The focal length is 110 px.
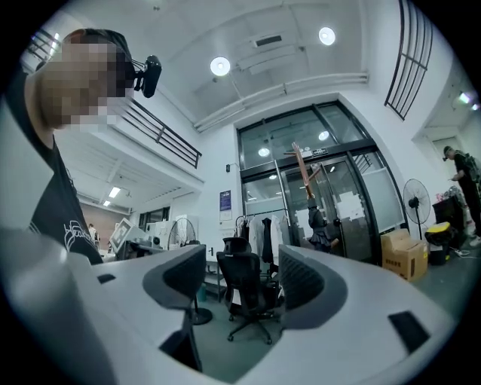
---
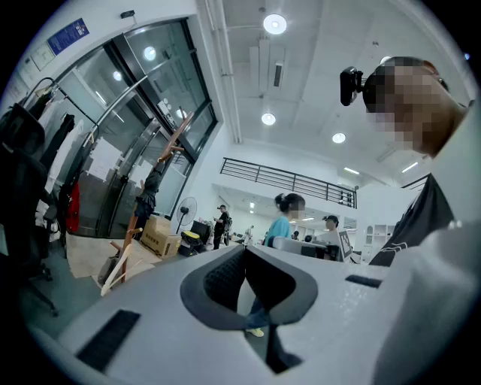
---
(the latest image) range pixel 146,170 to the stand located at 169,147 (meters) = 2.0
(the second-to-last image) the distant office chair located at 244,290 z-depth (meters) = 0.8
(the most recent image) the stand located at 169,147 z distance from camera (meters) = 0.5
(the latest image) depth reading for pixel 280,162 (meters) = 4.5
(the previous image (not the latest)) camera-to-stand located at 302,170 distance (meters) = 0.6
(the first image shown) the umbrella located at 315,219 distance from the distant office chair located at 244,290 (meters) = 0.9
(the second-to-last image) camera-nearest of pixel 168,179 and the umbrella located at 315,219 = umbrella located at 315,219
